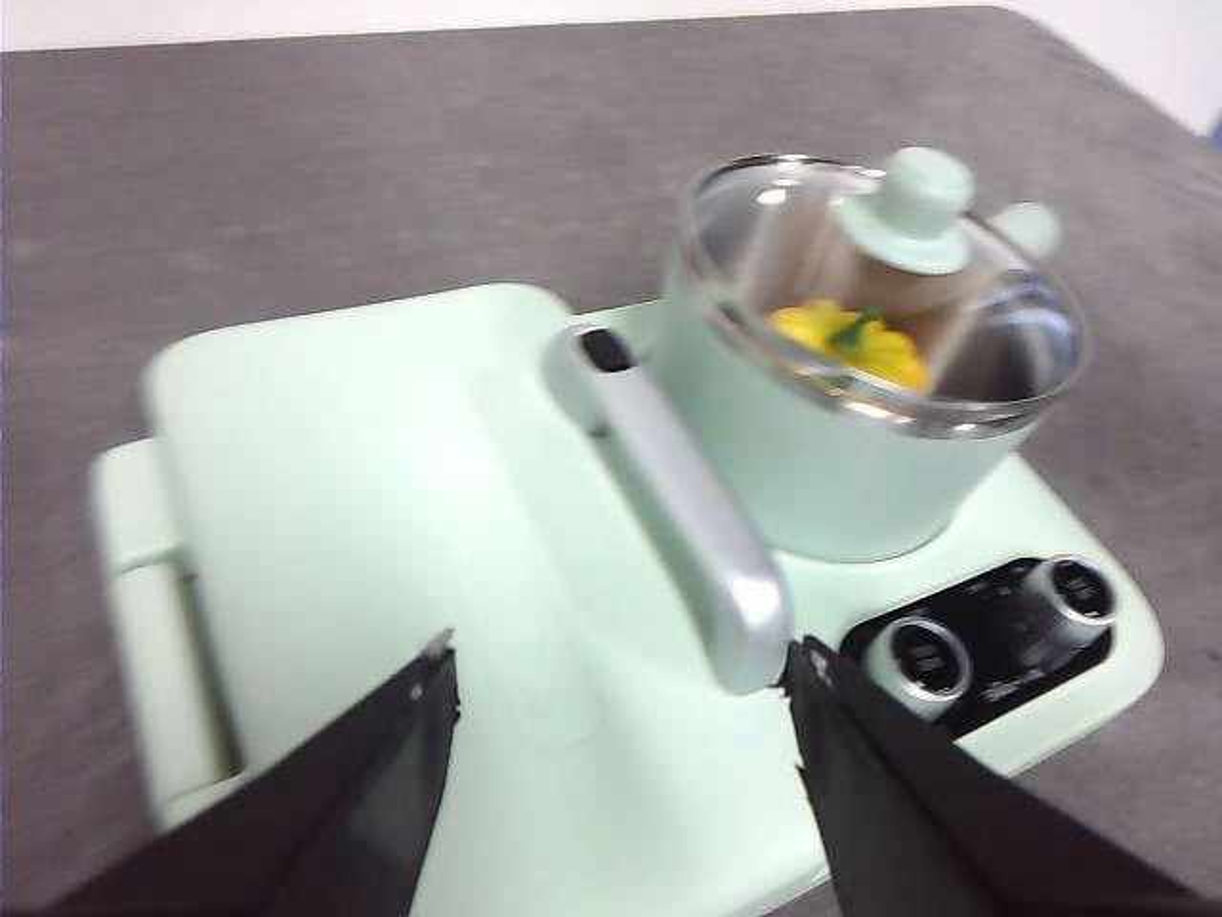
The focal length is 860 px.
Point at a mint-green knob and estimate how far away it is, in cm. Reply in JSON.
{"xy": [905, 224], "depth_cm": 30.8}
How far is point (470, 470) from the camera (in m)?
0.305
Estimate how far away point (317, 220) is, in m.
0.508
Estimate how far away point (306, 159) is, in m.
0.543
